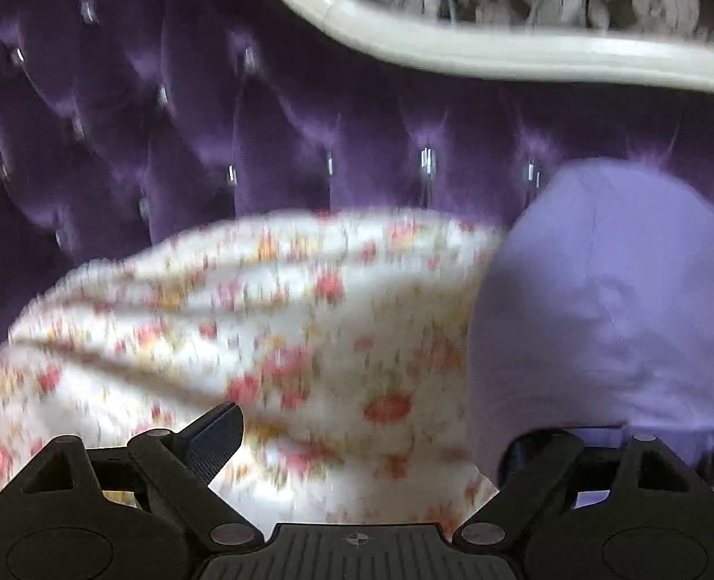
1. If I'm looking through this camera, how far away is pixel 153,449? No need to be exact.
8 centimeters
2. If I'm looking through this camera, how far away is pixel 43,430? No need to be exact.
19 centimeters
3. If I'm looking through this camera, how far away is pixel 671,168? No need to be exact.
26 centimeters
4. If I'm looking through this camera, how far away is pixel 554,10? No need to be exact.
28 centimeters
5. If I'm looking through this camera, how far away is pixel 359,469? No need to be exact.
18 centimeters
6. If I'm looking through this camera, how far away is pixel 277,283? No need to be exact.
30 centimeters
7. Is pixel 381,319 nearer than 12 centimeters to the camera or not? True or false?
false
